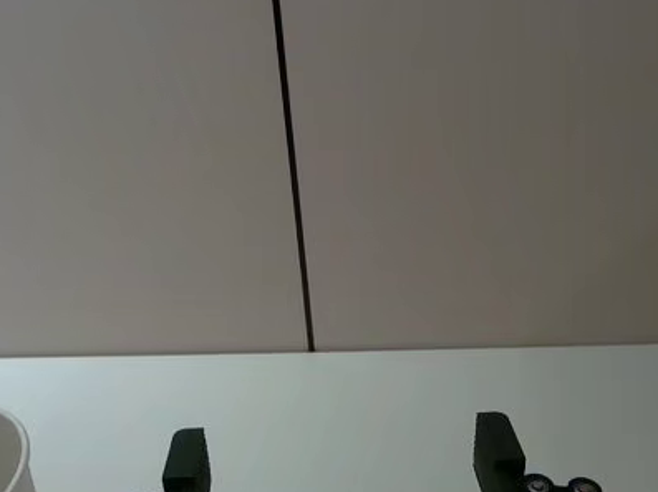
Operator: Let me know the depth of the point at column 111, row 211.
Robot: 17.4 inches from the camera.
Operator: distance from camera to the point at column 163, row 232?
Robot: Depth: 17.7 inches.
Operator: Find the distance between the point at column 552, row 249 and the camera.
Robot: Estimated at 17.2 inches.
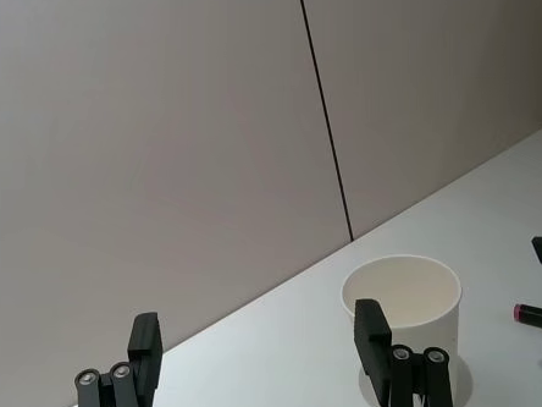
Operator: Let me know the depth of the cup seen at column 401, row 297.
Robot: 16.4 inches from the camera.
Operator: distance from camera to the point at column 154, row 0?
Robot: Depth: 17.2 inches.
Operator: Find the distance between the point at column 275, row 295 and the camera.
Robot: Estimated at 22.9 inches.
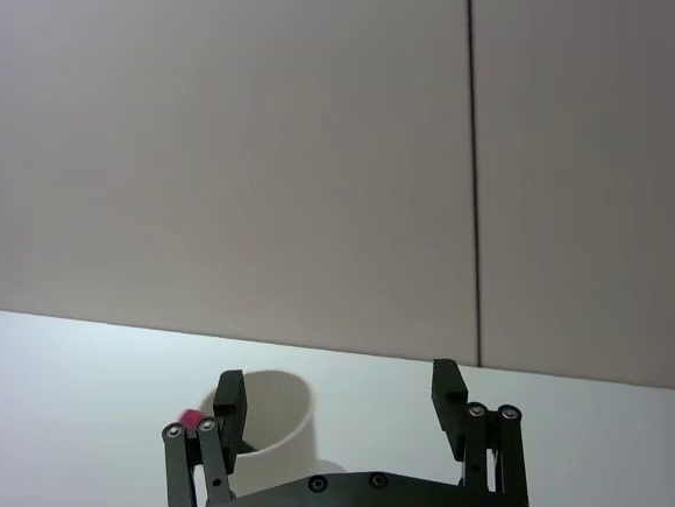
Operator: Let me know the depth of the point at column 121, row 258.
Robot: 25.6 inches from the camera.
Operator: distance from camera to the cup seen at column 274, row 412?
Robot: Depth: 14.5 inches.
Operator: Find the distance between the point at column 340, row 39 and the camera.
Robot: Estimated at 16.4 inches.
